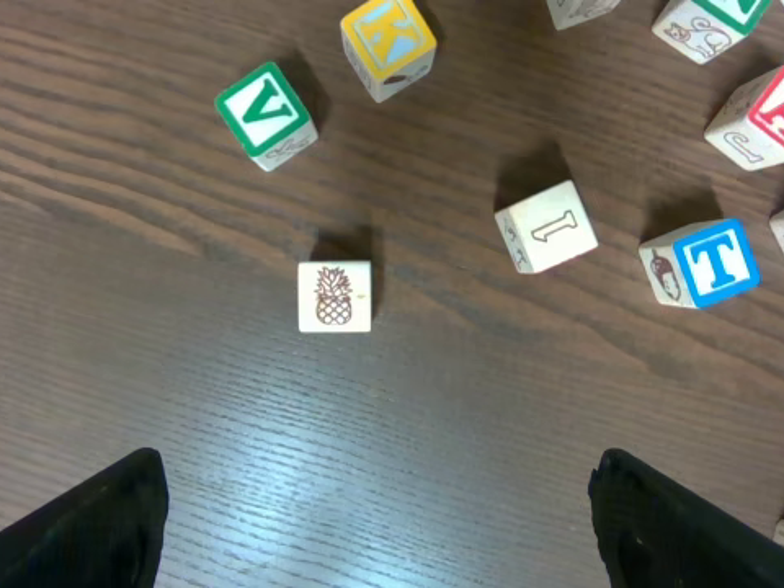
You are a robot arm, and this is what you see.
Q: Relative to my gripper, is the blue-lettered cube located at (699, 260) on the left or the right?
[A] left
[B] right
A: B
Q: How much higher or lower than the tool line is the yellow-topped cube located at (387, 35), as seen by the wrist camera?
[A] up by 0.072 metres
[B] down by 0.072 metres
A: A
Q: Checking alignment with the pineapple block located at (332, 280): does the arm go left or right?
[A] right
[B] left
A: B
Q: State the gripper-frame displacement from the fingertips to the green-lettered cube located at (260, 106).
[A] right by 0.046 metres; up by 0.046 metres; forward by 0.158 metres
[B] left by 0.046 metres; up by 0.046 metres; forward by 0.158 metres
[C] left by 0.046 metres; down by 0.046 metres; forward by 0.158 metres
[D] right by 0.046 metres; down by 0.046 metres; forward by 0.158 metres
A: B
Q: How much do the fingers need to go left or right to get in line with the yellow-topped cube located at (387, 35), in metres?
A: right by 0.006 metres
